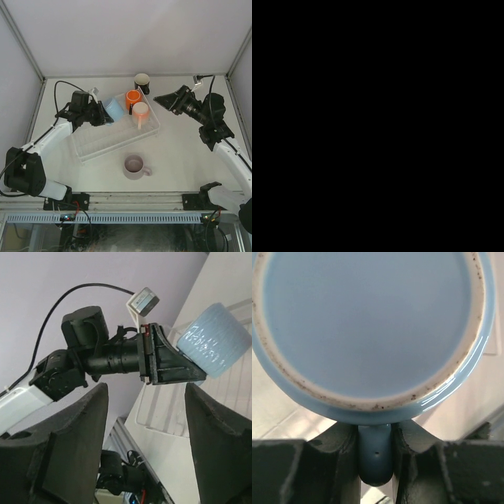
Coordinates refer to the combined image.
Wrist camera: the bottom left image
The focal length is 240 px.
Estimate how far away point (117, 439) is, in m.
0.855
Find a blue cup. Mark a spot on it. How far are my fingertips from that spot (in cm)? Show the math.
Where the fingertips would meet: at (147, 383), depth ≈ 14.9 cm
Blue cup: at (216, 340), depth ≈ 35.4 cm
Forward = object depth - fingertip depth = 35.4 - 14.9 = 20.5 cm
Right of the fingertips ≈ 9.9 cm
Down from the fingertips ≈ -4.2 cm
Straight-line distance = sqrt(forward^2 + right^2 + down^2) = sqrt(20.5^2 + 9.9^2 + (-4.2)^2) = 23.1 cm
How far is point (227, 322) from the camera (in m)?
0.355
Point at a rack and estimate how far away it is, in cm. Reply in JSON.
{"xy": [246, 387], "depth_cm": 49.1}
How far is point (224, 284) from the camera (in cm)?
70.4
